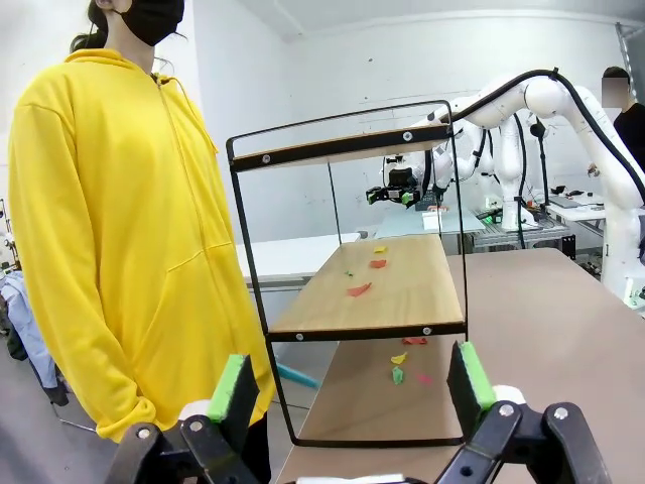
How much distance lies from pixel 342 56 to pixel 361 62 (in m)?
0.197

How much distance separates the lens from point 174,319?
0.518m

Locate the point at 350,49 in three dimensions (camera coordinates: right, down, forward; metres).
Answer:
(0.198, -2.064, 3.152)

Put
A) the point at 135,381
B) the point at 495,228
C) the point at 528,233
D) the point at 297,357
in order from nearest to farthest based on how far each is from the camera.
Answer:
the point at 135,381 → the point at 528,233 → the point at 495,228 → the point at 297,357

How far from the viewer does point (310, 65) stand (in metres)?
3.253

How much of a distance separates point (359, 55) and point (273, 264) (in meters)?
2.738

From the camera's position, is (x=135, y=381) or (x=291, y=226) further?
(x=291, y=226)

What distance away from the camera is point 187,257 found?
1.788 feet

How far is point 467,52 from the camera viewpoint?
9.689 ft

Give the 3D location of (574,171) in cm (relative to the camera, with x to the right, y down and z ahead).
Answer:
(243.3, -88.4, 297.2)

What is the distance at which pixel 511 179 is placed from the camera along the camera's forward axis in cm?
180.5

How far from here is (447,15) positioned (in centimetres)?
287.8

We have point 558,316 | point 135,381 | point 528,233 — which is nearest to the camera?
point 135,381

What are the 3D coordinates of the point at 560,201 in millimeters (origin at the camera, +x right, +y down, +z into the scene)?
(1641, -425, 2207)

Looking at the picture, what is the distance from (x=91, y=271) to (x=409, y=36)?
140.88 inches

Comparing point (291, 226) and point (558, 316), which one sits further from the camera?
point (291, 226)

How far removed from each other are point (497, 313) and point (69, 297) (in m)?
0.714

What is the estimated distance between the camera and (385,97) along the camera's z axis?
322.5 cm

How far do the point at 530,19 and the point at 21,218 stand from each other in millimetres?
4122

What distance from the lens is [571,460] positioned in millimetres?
68

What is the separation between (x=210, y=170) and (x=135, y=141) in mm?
186

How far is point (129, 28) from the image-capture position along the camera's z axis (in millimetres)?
434

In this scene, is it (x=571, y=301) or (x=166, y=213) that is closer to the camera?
(x=166, y=213)
